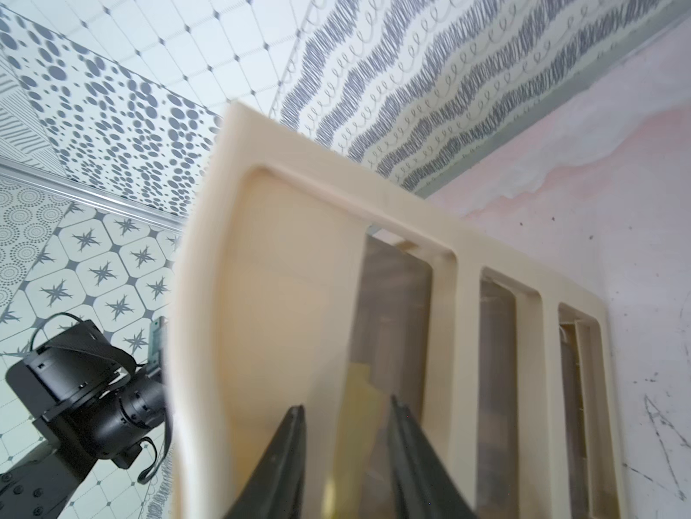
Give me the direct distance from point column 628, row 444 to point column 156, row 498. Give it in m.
0.750 m

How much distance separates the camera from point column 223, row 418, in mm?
77 mm

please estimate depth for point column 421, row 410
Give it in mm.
118 mm

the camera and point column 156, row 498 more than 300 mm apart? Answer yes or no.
yes

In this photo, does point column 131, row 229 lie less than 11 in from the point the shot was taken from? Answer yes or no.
no

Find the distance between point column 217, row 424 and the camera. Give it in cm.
7.5 cm

